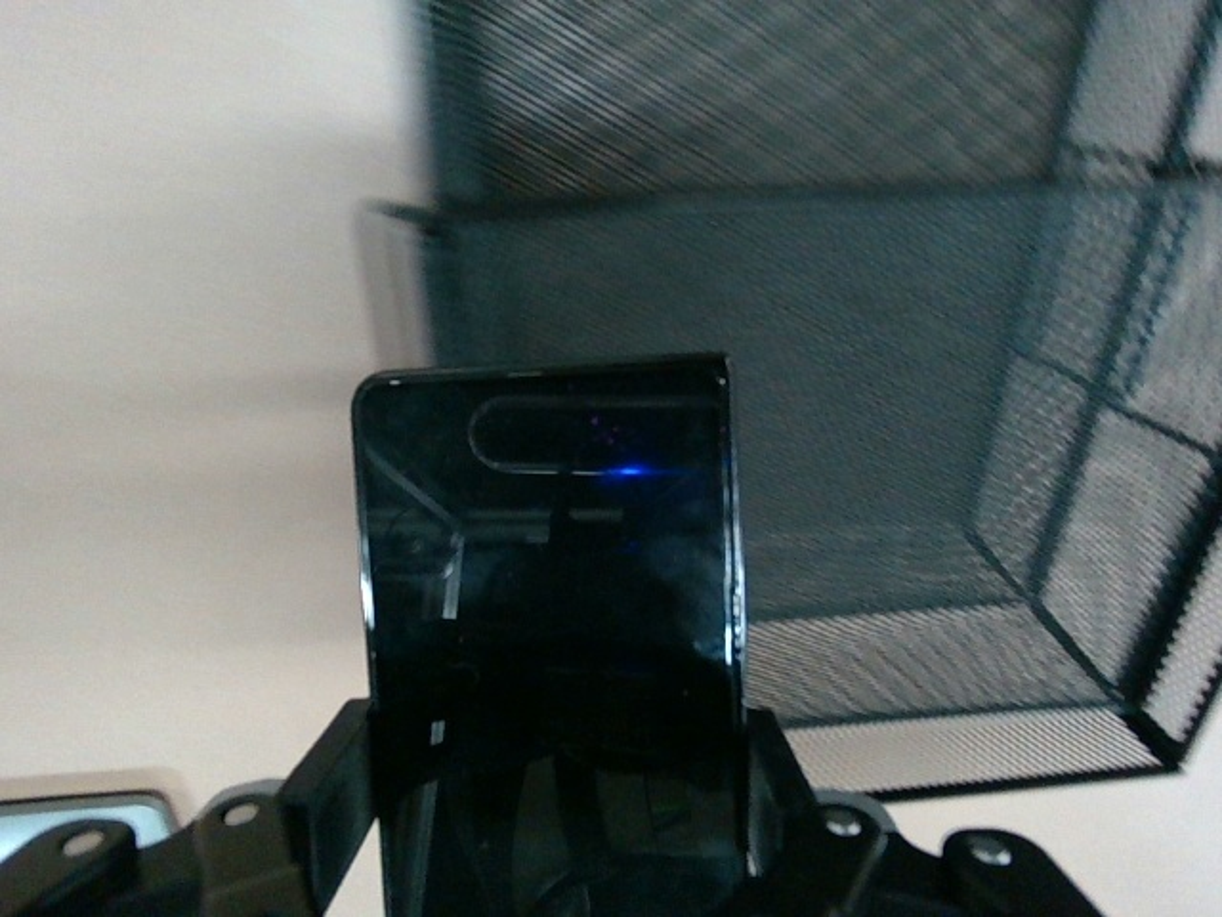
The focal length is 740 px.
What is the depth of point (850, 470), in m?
0.372
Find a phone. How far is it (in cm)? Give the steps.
Pixel: (548, 511)
Edges: (369, 652), (742, 633)
Apparent size = sqrt((742 - 369)^2 + (652 - 633)^2) = 373 px
True size ≈ 6.9 cm
Depth = focal length * true size / apparent size = 740 * 6.9 / 373 = 13.7 cm
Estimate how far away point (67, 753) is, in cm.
41.3
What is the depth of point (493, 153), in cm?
29.2
